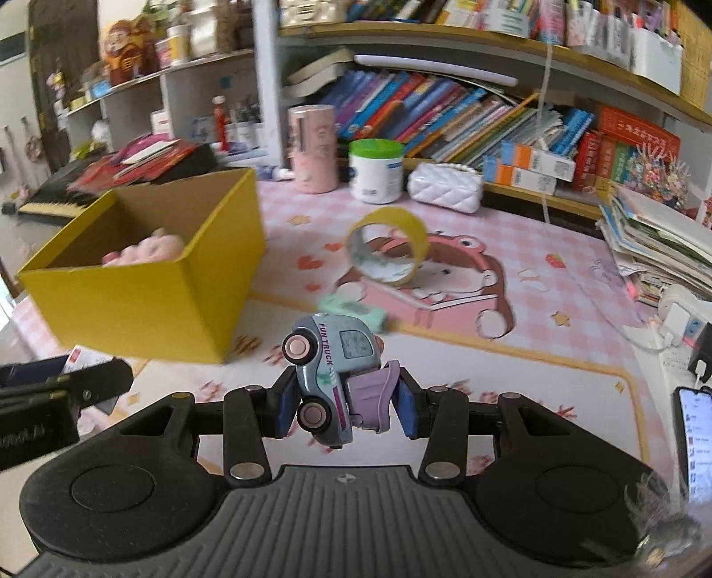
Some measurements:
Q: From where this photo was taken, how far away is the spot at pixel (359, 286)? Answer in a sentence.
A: The camera's distance to the spot at pixel (359, 286) comes out to 0.386 m.
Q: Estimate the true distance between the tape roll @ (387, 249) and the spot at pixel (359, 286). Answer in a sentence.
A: Taking depth into account, the tape roll @ (387, 249) and the spot at pixel (359, 286) are 0.090 m apart.
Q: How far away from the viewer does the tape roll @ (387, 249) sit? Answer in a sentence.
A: The image puts the tape roll @ (387, 249) at a depth of 0.447 m.
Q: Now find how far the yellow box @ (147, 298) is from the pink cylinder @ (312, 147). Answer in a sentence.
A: The pink cylinder @ (312, 147) and the yellow box @ (147, 298) sit about 0.418 m from each other.
